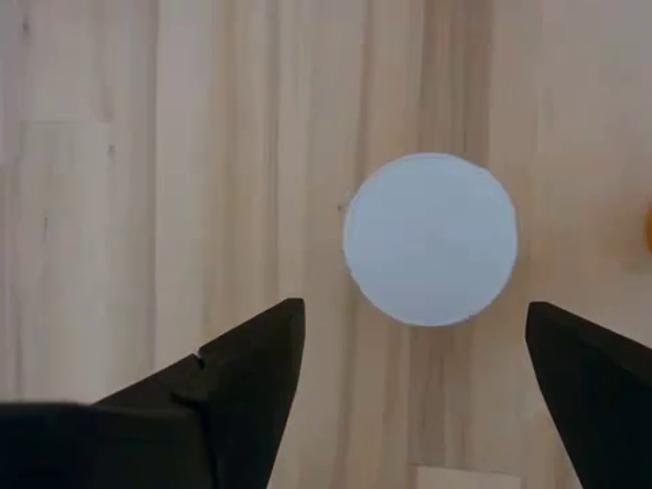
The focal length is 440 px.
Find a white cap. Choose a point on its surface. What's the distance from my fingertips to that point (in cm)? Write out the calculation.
Where the fingertips would meet: pixel (426, 326), depth ≈ 11.0 cm
White cap: pixel (431, 223), depth ≈ 11.2 cm
Ahead = object depth - fingertip depth = 11.2 - 11.0 = 0.2 cm
Right of the fingertips ≈ 0.2 cm
Down from the fingertips ≈ -2.6 cm
Straight-line distance = √(ahead² + right² + down²) = √(0.2² + 0.2² + (-2.6)²) = 2.6 cm
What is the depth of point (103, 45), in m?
0.192
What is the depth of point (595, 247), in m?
0.168
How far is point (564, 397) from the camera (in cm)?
9.0
